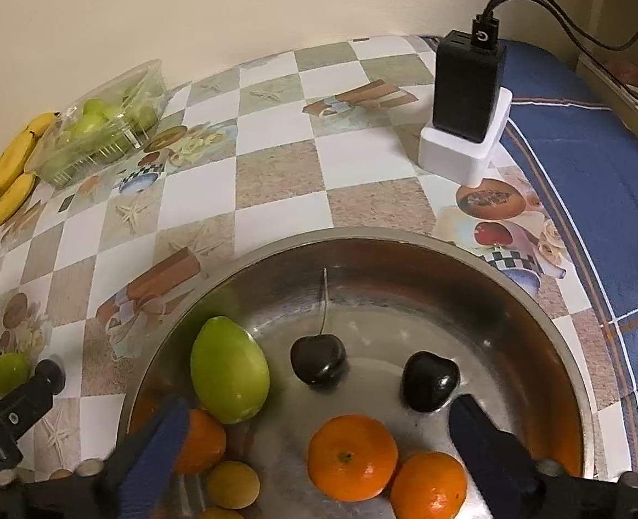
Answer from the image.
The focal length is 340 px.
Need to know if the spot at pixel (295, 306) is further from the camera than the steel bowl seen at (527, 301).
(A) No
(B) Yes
(B)

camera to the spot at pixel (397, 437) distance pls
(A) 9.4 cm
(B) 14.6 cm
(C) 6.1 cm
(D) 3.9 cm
(B)

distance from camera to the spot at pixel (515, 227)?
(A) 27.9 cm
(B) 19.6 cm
(B)

